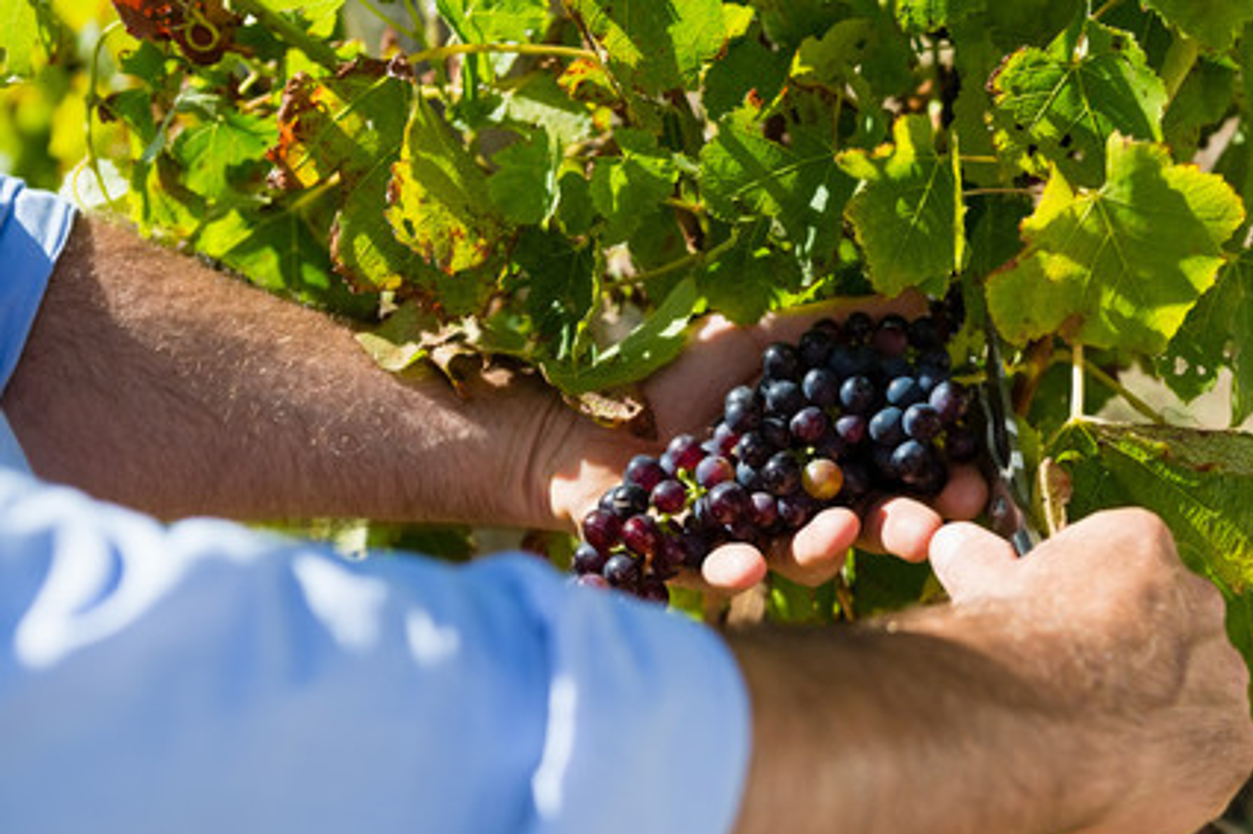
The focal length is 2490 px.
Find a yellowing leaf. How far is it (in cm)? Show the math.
Pixel: (1118, 254)
Opposite edges: (1000, 328), (1227, 187)
Span in pixels = sqrt((1227 - 1000)**2 + (328 - 187)**2) = 267 px
True span ~ 9.2 cm
Depth = focal length * true span / span in pixels = 2490 * 9.2 / 267 = 85.8 cm
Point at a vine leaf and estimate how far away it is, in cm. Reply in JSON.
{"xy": [1213, 540], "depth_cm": 90.2}
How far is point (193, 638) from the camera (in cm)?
67.8
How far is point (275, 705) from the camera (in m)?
0.675
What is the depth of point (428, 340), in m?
1.002
